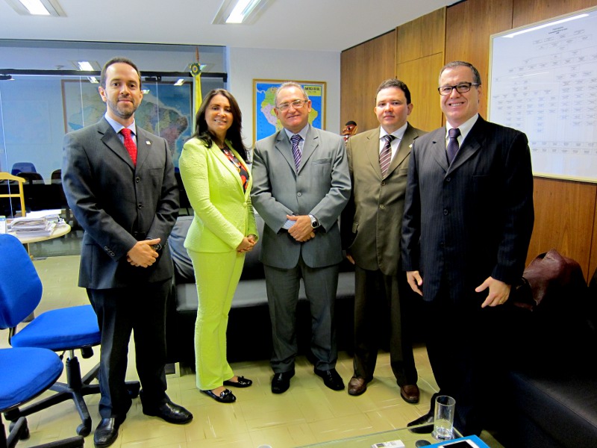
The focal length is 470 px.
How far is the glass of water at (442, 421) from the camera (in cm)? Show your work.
Endpoints: (444, 395), (443, 441)
Actual size ≈ 15.7 cm
Apparent size = √((444 − 443)² + (441 − 395)²) = 46 px
Depth = focal length × actual size / apparent size = 470 × 15.7 / 46 = 160.4 cm
